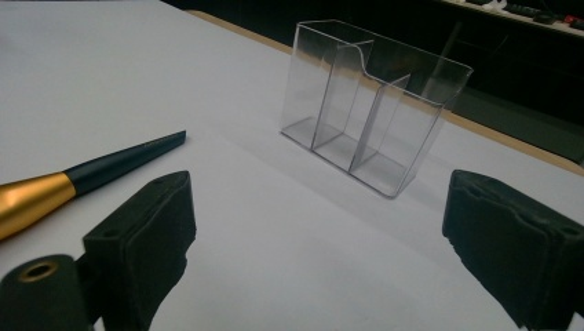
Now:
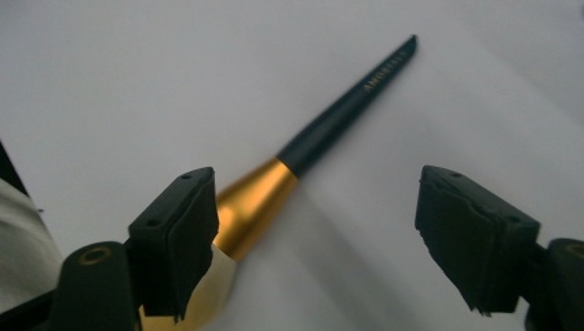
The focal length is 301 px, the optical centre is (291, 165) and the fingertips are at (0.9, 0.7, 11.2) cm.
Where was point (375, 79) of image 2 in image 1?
[153, 143]
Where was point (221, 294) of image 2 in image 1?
out of view
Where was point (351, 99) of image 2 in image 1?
[133, 150]
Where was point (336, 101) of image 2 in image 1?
[123, 152]
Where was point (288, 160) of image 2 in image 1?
[71, 174]
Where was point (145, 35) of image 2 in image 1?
out of view
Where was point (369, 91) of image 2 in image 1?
[148, 148]
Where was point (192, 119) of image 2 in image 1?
out of view
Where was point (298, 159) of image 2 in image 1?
[79, 176]
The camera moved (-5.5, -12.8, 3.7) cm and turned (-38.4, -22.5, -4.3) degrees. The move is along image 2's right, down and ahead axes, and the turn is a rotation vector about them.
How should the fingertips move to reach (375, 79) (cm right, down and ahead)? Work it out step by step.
Same point in image 1: (153, 143)
Lens distortion: small
With the camera's turn undone = (153, 143) rotated by (38.4, 22.5, 4.3) degrees = (273, -105)
Shift in y = -105 − 79 = -184 px
Pixels from centre = -105 − 165 = -270 px
Depth = (focal length × move down − pixels from centre × move ahead) ÷ shift = (301 × (-12.8) − (-270) × 3.7) ÷ (-184) = (-3852.8 − (-999)) ÷ (-184) = -2853.8 ÷ (-184) = 15.5 cm
Right of the camera = (x − centre x) × depth ÷ focal length = (375 − 291) × 15.5 ÷ 301 = 4.3 cm
Down from the camera = (y − centre y) × depth ÷ focal length = (79 − 165) × 15.5 ÷ 301 = -4.4 cm
Offset = (right, down, depth) − fingertips = (4.3, -4.4, 15.5) − (0.9, 0.7, 11.2) = (3.4, -5.1, 4.3) cm
Is that point where the fingertips would close? no
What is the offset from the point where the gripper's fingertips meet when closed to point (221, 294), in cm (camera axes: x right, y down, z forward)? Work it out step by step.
Same point in image 1: out of view, so can't triangulate
Depth ≈ 14.2 cm
Right of the camera = (x − centre x) × depth ÷ focal length = (221 − 291) × 14.2 ÷ 301 = -3.3 cm
Down from the camera = (y − centre y) × depth ÷ focal length = (294 − 165) × 14.2 ÷ 301 = 6.1 cm
Offset = (right, down, depth) − fingertips = (-3.3, 6.1, 14.2) − (0.9, 0.7, 11.2) = (-4.2, 5.4, 3.0) cm
Is that point where the fingertips would close? no
